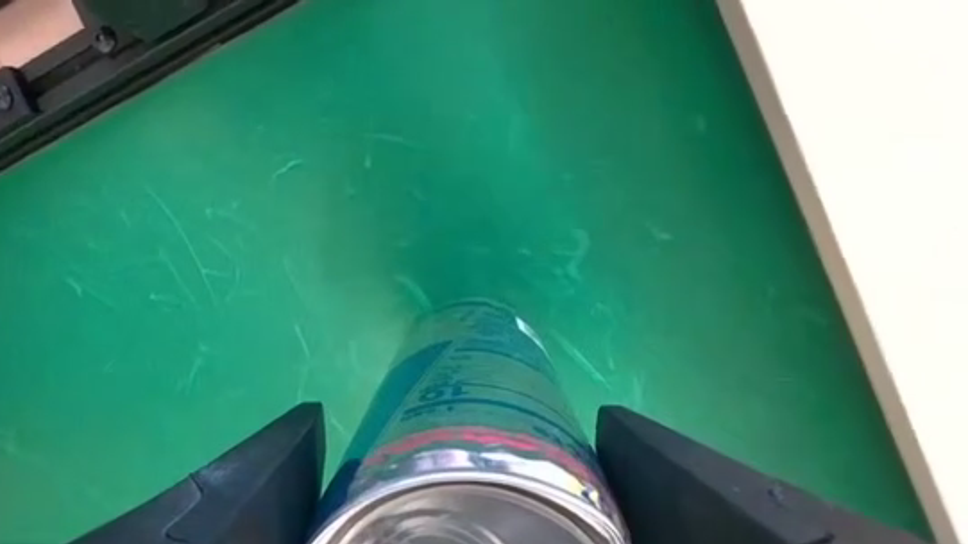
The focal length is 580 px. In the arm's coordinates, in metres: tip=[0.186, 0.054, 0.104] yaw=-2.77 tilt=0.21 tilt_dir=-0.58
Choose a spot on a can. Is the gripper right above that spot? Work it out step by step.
Can: pixel (460, 519)
Going straight down, the gripper lands at: (461, 429)
Error right in the image ~ 0.001 m
Error up in the image ~ 0.001 m
Image right, in the arm's axes = (cos(yaw), sin(yaw)) = (cos(-2.77), sin(-2.77)) = (-0.932, -0.363)
Image up, in the arm's axes = (-sin(yaw), cos(yaw)) = (0.363, -0.932)
Move = error right * image right + error up * image up = 0.001 * (-0.932, -0.363) + 0.001 * (0.363, -0.932) = (-0.001, -0.001) m
Goal = tip + move = (0.186, 0.054) + (-0.001, -0.001) = (0.185, 0.053) m
Length of the move = sqrt((-0.001)**2 + (-0.001)**2) = 0.001 m
Lined up (within 0.02 m)? 0.001 < 0.02, so yes
